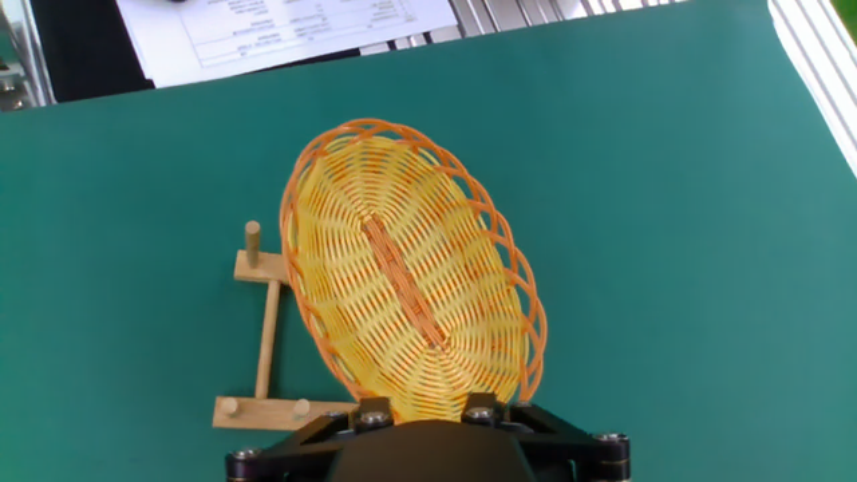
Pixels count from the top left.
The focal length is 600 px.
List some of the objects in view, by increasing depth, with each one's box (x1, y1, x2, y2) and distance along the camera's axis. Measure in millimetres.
1. wooden rack: [213, 221, 356, 431], 460 mm
2. white printed paper: [116, 0, 457, 87], 544 mm

